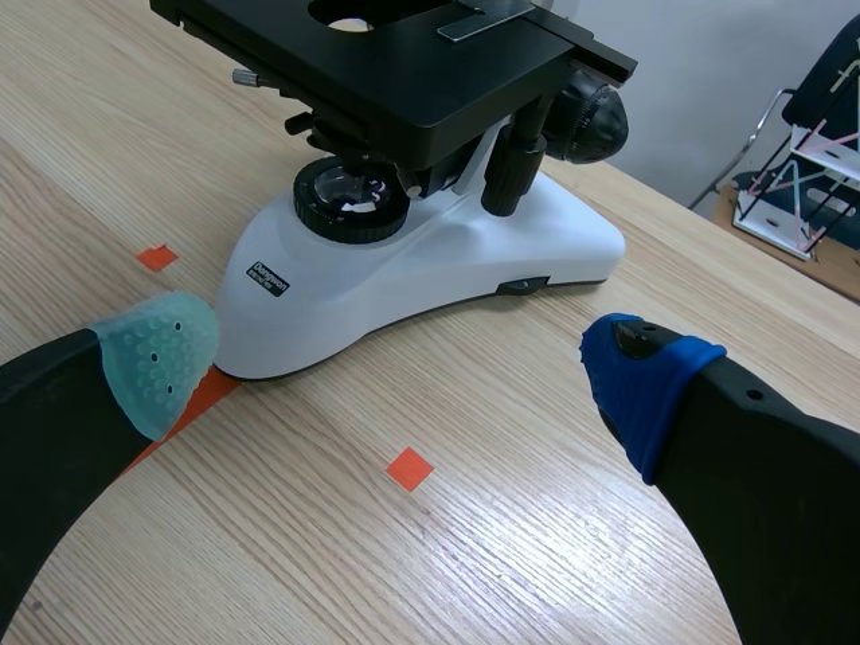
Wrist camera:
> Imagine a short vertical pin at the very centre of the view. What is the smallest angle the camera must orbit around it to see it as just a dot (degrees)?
41 deg.
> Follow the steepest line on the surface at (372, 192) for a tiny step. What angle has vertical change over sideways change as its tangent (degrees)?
13 deg.
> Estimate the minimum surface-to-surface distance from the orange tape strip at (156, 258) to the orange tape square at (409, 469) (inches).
7.6in.
